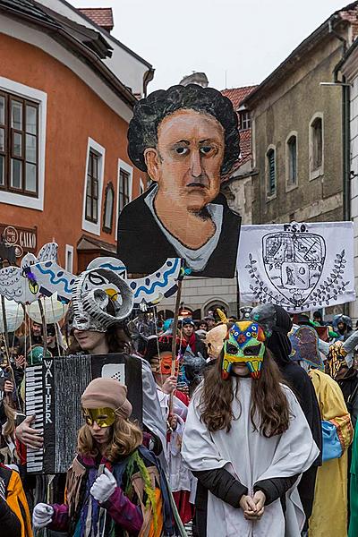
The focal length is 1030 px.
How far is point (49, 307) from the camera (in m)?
9.78
